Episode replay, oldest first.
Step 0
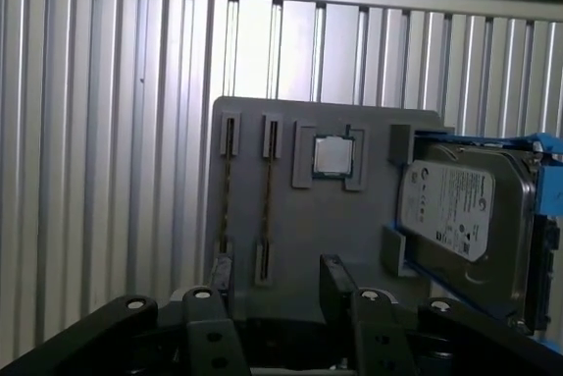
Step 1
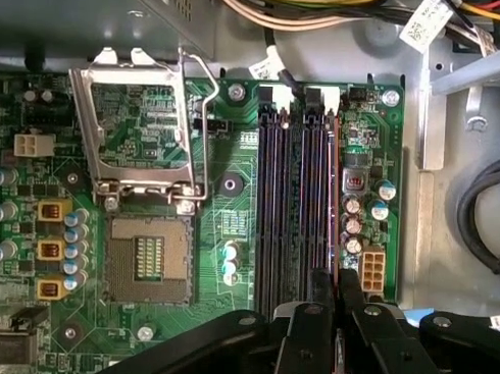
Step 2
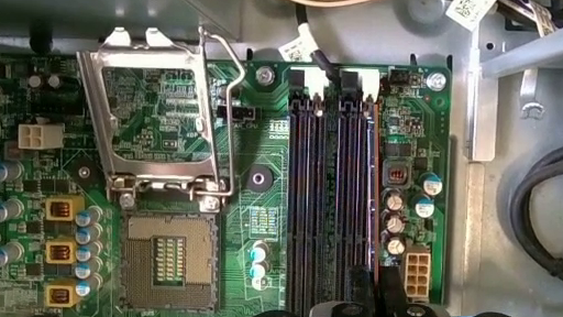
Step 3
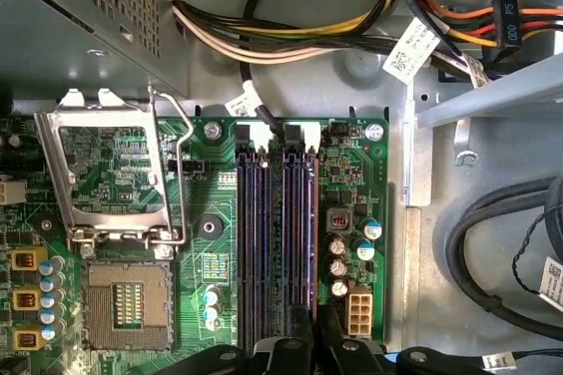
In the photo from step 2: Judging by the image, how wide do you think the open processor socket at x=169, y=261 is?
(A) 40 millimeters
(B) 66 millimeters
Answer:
(A) 40 millimeters
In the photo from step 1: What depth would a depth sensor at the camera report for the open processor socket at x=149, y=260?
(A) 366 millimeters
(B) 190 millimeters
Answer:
(B) 190 millimeters
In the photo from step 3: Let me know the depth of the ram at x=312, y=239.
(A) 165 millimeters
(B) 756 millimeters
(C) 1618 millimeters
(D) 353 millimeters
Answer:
(A) 165 millimeters
